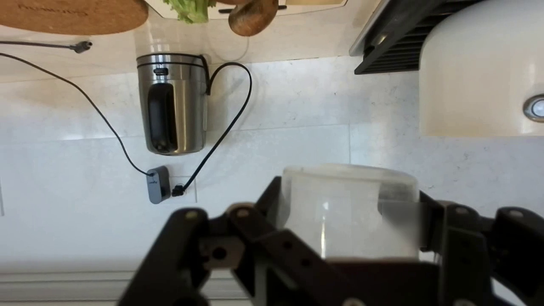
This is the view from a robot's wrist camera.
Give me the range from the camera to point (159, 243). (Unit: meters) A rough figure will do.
It's roughly 0.10 meters from the lens.

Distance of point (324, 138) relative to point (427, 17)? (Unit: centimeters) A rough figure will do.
That's roughly 46 centimeters.

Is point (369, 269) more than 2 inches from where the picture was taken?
yes

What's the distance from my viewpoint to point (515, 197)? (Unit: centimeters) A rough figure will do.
The camera is 72 centimeters from point (515, 197).

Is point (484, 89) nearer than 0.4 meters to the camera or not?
yes

